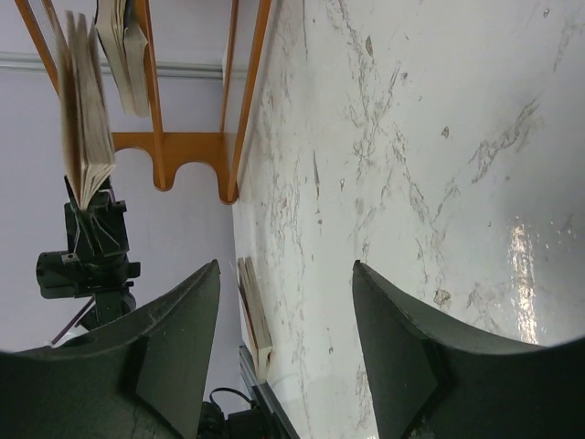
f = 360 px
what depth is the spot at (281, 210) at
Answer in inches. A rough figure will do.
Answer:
18 inches
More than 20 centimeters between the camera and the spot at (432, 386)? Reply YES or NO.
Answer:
NO
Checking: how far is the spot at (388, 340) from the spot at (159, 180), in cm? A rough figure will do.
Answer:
72 centimeters
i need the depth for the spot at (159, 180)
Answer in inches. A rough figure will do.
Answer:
29 inches
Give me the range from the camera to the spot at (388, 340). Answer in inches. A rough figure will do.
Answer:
4 inches
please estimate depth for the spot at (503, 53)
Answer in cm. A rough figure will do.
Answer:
14 centimeters
